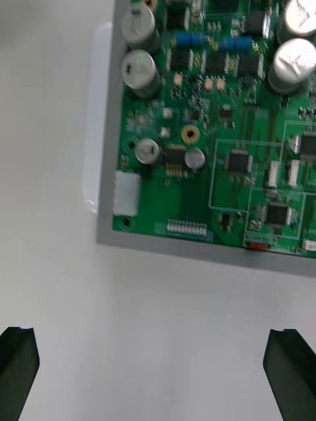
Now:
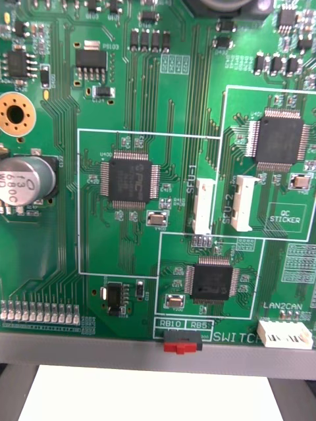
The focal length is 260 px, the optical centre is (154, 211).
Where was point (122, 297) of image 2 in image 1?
[229, 220]
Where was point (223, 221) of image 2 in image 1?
[283, 183]
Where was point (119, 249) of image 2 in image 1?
[230, 195]
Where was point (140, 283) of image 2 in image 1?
[239, 213]
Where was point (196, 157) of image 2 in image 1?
[270, 153]
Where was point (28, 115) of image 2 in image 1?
[196, 134]
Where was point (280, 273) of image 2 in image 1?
[314, 212]
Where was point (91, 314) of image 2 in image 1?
[212, 229]
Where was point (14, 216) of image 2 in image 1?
[183, 177]
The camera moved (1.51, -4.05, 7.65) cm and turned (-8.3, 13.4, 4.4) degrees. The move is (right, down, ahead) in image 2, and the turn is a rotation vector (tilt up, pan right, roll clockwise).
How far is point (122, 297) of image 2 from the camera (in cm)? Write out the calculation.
Same point in image 1: (229, 220)
Lens distortion: small
With the camera's turn undone = (229, 220) rotated by (8.3, -13.4, -4.4) degrees = (165, 179)
Shift in y = 179 - 297 = -118 px
Pixels from centre = 179 - 211 = -32 px
Depth = (focal length * move down - pixels from centre * move ahead) / shift = (260 * (-4.05) - (-32) * 7.65) / (-118) = (-1053 - (-244.8)) / (-118) = -808.2 / (-118) = 6.8 cm
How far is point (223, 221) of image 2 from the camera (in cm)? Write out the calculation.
Same point in image 1: (283, 183)
Lens distortion: small
With the camera's turn undone = (283, 183) rotated by (8.3, -13.4, -4.4) degrees = (213, 141)
Shift in y = 141 - 221 = -80 px
Pixels from centre = 141 - 211 = -70 px
Depth = (focal length * move down - pixels from centre * move ahead) / shift = (260 * (-4.05) - (-70) * 7.65) / (-80) = (-1053 - (-535.5)) / (-80) = -517.5 / (-80) = 6.5 cm
